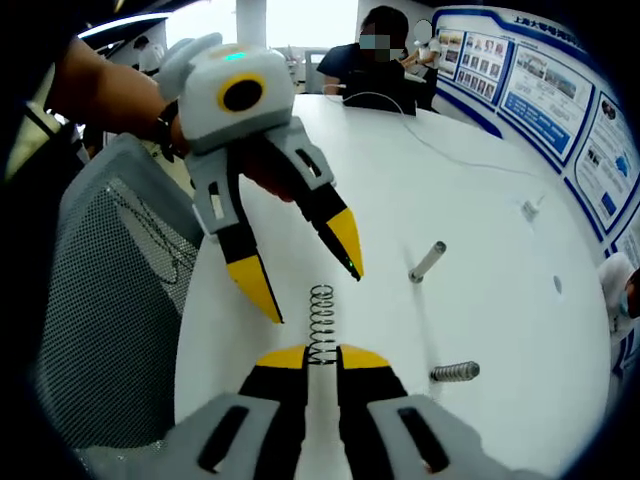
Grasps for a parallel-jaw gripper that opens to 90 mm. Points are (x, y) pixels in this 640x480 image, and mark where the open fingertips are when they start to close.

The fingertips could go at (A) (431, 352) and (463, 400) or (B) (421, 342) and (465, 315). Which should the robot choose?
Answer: A

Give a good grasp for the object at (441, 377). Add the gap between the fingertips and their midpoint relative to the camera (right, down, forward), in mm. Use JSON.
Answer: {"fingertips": [[444, 344], [460, 400]], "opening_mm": 58, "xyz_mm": [108, 105, 127]}

